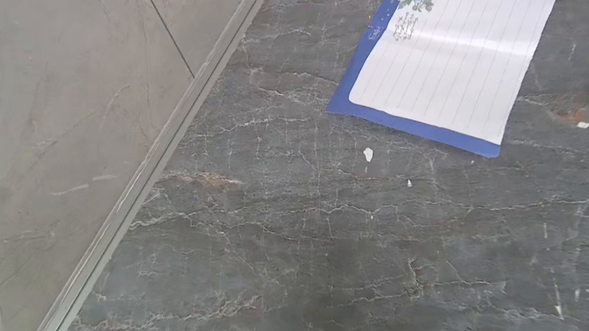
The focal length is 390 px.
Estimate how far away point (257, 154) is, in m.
0.293
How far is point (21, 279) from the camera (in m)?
0.305
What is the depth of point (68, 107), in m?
0.305
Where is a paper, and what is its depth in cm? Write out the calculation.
Pixel: (436, 72)
Edge pixels: (376, 14), (526, 71)
Apparent span = sqrt((526 - 376)^2 + (71 - 14)^2) = 160 px
True span: about 12.0 cm
Distance = focal length * true span / apparent span = 390 * 12.0 / 160 = 29.2 cm
